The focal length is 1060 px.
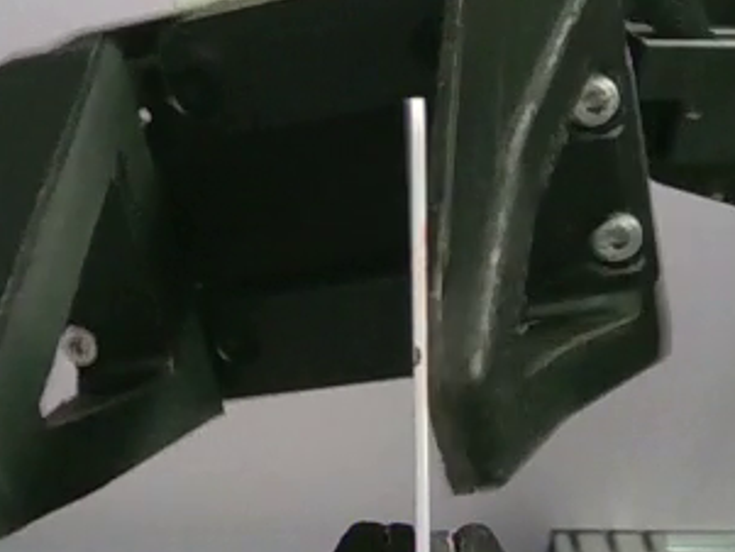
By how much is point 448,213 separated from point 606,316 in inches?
1.74

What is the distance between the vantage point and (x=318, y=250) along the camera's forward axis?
0.588 feet

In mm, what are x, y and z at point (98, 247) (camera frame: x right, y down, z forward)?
(-41, -4, 163)

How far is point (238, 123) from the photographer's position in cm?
16.8

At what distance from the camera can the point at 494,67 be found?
0.128 m

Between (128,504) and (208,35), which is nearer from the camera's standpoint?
(208,35)

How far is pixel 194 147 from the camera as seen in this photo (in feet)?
0.571

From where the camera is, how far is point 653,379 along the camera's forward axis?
80.8 centimetres

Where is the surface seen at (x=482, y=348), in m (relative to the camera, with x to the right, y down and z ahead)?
(0.011, 0.007, 0.100)

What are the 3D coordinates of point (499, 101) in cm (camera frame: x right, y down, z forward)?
(1.6, -2.1, 12.4)

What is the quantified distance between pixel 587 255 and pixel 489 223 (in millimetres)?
45

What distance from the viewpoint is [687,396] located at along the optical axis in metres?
0.816

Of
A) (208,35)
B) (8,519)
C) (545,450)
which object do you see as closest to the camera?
(8,519)

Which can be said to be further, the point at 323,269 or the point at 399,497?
the point at 399,497

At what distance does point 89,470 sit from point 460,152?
0.062 meters

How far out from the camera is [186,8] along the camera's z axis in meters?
0.169

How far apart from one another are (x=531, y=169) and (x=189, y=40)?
0.069 metres

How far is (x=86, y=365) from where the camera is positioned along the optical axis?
0.553ft

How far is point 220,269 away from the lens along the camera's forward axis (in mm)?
182

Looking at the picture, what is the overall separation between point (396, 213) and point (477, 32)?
1.86 inches

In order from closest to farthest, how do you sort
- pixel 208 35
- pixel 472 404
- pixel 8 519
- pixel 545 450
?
pixel 472 404 → pixel 8 519 → pixel 208 35 → pixel 545 450

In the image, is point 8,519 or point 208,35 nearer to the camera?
point 8,519

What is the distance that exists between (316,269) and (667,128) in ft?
0.378
